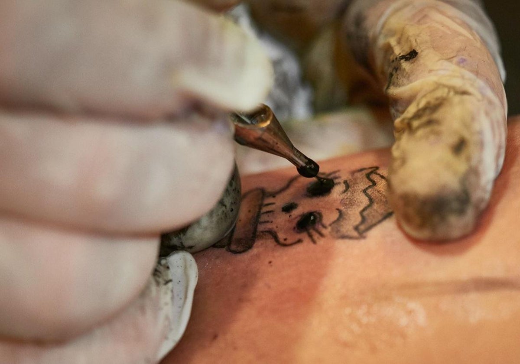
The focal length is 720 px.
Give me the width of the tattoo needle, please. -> approx. 0.7 cm
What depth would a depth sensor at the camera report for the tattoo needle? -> approx. 15.1 cm
